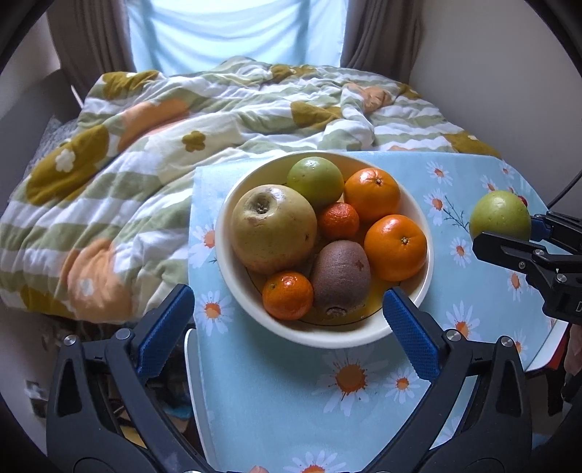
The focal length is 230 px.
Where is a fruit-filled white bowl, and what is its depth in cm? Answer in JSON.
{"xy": [366, 330], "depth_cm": 14.7}
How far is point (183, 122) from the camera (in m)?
0.559
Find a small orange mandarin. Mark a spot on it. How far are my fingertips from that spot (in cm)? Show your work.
Where the fingertips would meet: at (289, 281), depth ≈ 13.1 cm
Small orange mandarin: at (287, 293), depth ≈ 14.7 cm
Ahead = object depth − fingertip depth = 14.7 − 13.1 = 1.6 cm
Right of the fingertips ≈ -0.1 cm
Down from the fingertips ≈ 1.3 cm
Straight-line distance = √(ahead² + right² + down²) = √(1.6² + (-0.1)² + 1.3²) = 2.1 cm
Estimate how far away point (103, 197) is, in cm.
42.6
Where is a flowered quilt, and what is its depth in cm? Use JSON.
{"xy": [134, 171], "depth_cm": 46.2}
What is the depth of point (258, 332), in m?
0.169
